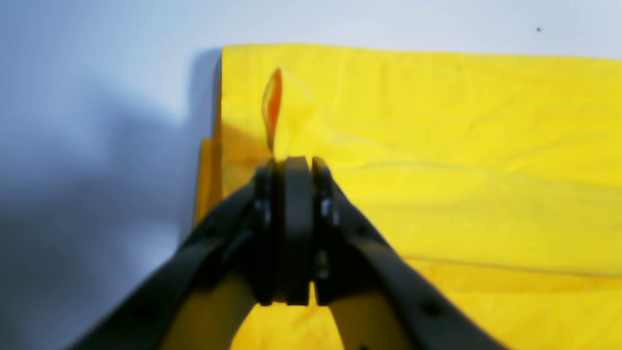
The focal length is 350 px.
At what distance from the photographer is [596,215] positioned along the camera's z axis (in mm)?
204

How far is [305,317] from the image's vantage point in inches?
6.97

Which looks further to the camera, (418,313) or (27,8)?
(27,8)

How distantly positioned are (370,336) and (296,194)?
40 millimetres

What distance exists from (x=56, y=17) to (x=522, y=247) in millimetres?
302

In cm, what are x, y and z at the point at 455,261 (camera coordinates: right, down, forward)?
(7.5, 4.5, 18.5)

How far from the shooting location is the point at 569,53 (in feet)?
0.702

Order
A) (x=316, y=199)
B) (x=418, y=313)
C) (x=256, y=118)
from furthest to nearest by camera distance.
1. (x=256, y=118)
2. (x=316, y=199)
3. (x=418, y=313)

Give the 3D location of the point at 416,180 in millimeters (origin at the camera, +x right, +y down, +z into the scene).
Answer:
(55, 3, 186)

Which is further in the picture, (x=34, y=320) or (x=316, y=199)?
(x=34, y=320)

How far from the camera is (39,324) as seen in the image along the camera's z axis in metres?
0.188

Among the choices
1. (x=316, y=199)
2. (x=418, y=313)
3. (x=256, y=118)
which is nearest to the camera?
(x=418, y=313)

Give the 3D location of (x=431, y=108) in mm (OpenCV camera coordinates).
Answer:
(69, -38, 207)

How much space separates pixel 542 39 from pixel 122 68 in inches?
9.87

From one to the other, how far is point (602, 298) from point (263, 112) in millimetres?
207

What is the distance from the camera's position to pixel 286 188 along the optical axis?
0.097 meters

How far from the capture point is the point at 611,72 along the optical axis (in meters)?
0.214

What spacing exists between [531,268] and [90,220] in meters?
0.246

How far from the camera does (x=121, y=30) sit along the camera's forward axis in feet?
0.673

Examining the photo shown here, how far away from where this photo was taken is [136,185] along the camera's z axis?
0.197 meters

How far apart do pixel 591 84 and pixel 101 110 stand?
0.955ft

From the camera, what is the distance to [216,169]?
0.192 m
